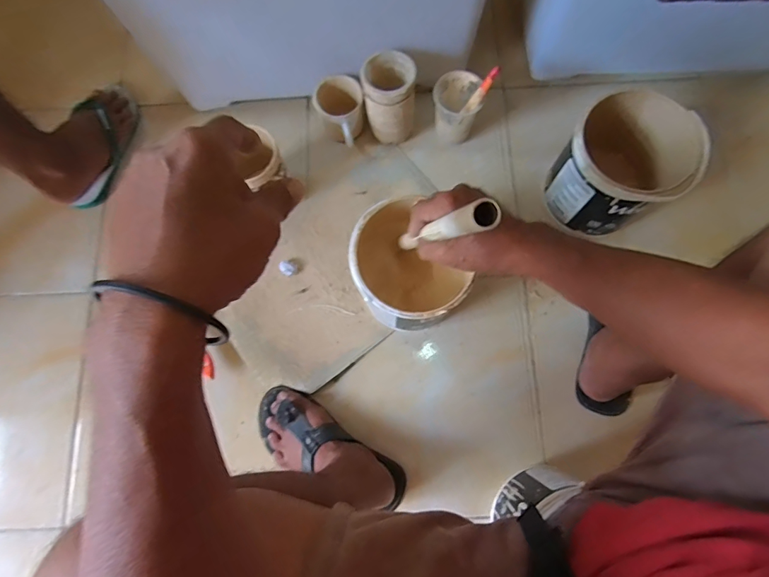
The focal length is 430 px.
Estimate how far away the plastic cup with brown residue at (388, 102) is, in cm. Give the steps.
Opposite edges: (388, 50), (388, 143)
Physical span ~ 17.2 cm
Span in the image = 143 - 50 = 93 px
Depth = focal length * physical span / span in the image = 430 * 17.2 / 93 = 79.5 cm
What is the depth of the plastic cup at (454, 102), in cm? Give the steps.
Opposite edges: (458, 70), (453, 144)
Physical span ~ 13.8 cm
Span in the image = sqrt((458 - 453)**2 + (144 - 70)**2) = 74 px
Depth = focal length * physical span / span in the image = 430 * 13.8 / 74 = 80.2 cm
